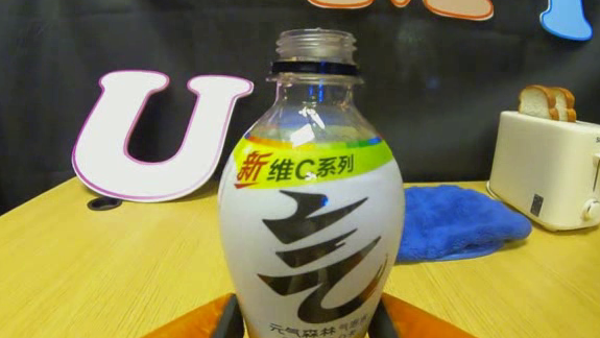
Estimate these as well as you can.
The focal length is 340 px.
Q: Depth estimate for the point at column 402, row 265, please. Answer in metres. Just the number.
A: 0.311
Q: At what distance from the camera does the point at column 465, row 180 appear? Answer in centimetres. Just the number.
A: 62.7
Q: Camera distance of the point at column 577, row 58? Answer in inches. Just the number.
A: 19.4
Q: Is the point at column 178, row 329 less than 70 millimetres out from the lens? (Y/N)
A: N
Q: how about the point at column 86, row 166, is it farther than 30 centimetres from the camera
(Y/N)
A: Y
